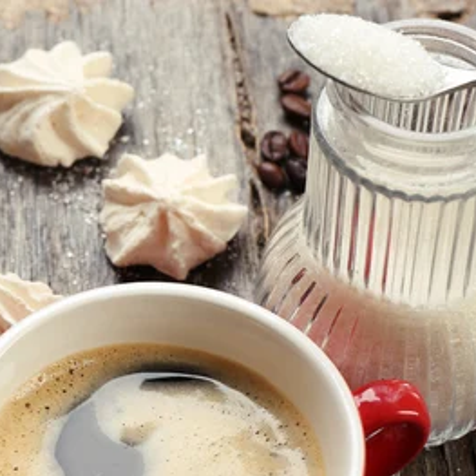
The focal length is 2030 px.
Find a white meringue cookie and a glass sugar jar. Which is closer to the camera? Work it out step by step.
White meringue cookie: at (53, 105), depth ≈ 59.6 cm
Glass sugar jar: at (415, 241), depth ≈ 49.2 cm
Comparison: 49.2 < 59.6
Answer: glass sugar jar
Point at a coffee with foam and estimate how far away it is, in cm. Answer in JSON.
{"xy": [154, 475], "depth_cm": 46.7}
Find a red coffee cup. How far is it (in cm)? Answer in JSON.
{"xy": [234, 337], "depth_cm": 48.4}
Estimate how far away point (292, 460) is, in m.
0.470
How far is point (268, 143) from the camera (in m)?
0.598
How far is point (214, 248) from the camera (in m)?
0.569
